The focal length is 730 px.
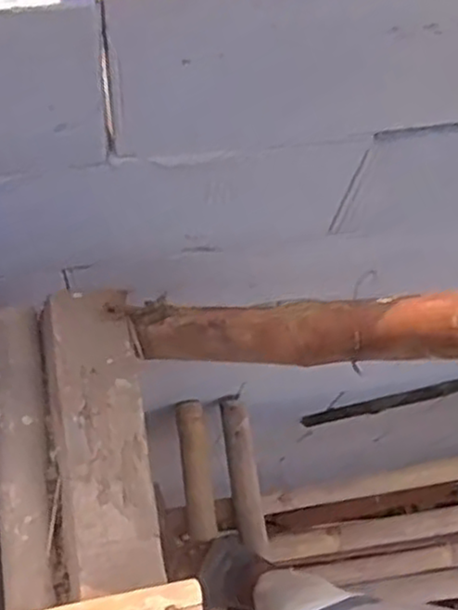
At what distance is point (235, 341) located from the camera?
2.157 ft

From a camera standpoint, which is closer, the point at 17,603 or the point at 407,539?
the point at 17,603

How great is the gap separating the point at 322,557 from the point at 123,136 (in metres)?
1.125

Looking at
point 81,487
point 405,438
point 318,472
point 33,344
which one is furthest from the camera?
point 318,472

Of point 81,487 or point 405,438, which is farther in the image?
point 405,438

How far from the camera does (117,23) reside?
21.20 inches

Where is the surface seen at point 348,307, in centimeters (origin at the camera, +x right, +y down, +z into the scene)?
(9.6, 0.3, 60.3)

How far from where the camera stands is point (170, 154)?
701 mm

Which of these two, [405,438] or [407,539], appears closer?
[407,539]

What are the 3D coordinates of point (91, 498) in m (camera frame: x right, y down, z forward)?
(-0.120, 0.169, 0.615)

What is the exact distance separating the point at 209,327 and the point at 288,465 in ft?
6.918

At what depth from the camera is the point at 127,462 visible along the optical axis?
2.102 ft

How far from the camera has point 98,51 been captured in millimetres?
558

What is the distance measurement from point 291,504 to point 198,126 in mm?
1070

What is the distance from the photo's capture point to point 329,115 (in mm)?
704

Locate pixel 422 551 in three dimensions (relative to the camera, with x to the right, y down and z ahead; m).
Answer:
(0.416, 0.534, 1.563)

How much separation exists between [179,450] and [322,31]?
1079mm

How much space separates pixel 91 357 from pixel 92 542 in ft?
0.558

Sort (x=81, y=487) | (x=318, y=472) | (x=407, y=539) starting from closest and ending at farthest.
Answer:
(x=81, y=487), (x=407, y=539), (x=318, y=472)

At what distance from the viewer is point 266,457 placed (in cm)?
276.8

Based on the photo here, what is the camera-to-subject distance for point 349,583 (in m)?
1.500

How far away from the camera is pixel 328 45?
613mm

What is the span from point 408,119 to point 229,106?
182 millimetres
